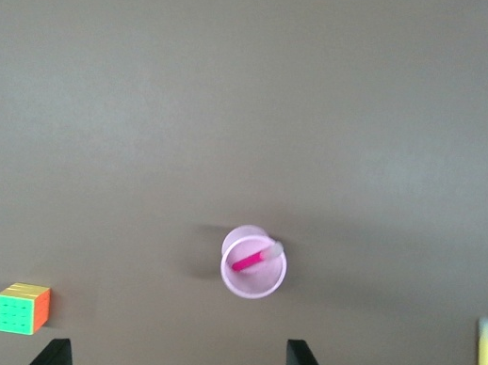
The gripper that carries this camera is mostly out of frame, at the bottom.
Input: How big is the gap between the gripper tips and the pink cup?
Output: 0.411 m
Input: How big is the gap between the gripper tips and the pink marker?
Output: 0.351 m
